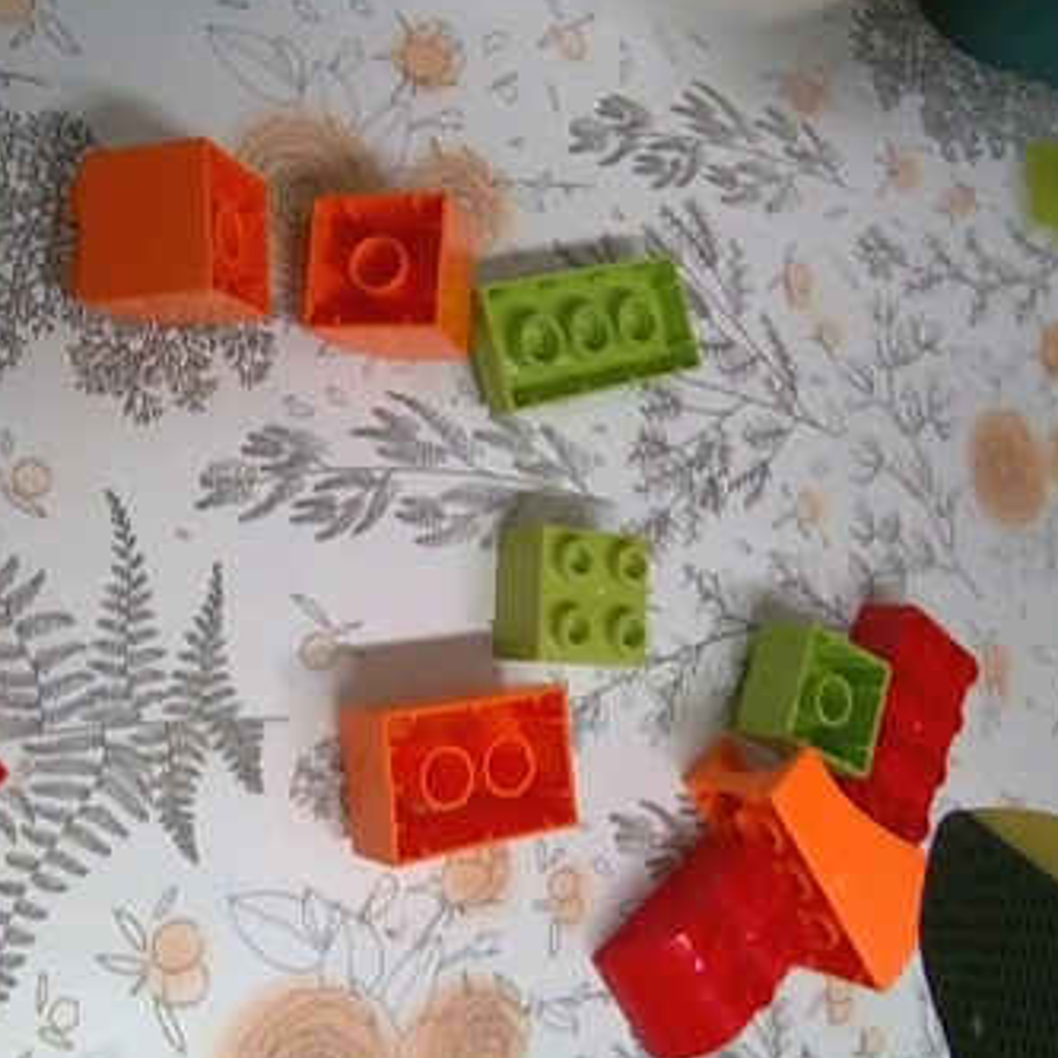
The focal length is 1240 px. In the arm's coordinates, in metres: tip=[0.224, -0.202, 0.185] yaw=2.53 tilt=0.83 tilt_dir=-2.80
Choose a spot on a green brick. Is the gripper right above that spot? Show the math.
Green brick: pixel (576, 589)
Where the gripper would land: (2, 755)
Offset right in the picture ≈ 0.130 m
Offset up in the picture ≈ 0.031 m
Picture right, in the arm's axes = (cos(yaw), sin(yaw)) = (cos(2.53), sin(2.53)) = (-0.819, 0.574)
Picture up, in the arm's axes = (-sin(yaw), cos(yaw)) = (-0.574, -0.819)
Move = offset right × picture right + offset up × picture up = 0.130 × (-0.819, 0.574) + 0.031 × (-0.574, -0.819) = (-0.124, 0.049) m
Target = tip + move = (0.224, -0.202) + (-0.124, 0.049) = (0.100, -0.153) m
Length of the move = √((-0.124)² + 0.049²) = 0.133 m
Lined up (within 0.02 m)? 0.133 ≥ 0.02, so no
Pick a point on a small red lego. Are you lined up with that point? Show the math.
Small red lego: pixel (694, 964)
Where the gripper would land: (2, 755)
Offset right in the picture ≈ 0.164 m
Offset up in the picture ≈ -0.057 m
Picture right, in the arm's axes = (cos(yaw), sin(yaw)) = (cos(2.53), sin(2.53)) = (-0.819, 0.574)
Picture up, in the arm's axes = (-sin(yaw), cos(yaw)) = (-0.574, -0.819)
Move = offset right × picture right + offset up × picture up = 0.164 × (-0.819, 0.574) + (-0.057) × (-0.574, -0.819) = (-0.102, 0.141) m
Target = tip + move = (0.224, -0.202) + (-0.102, 0.141) = (0.122, -0.061) m
Length of the move = √((-0.102)² + 0.141²) = 0.174 m
Lined up (within 0.02 m)? 0.174 ≥ 0.02, so no
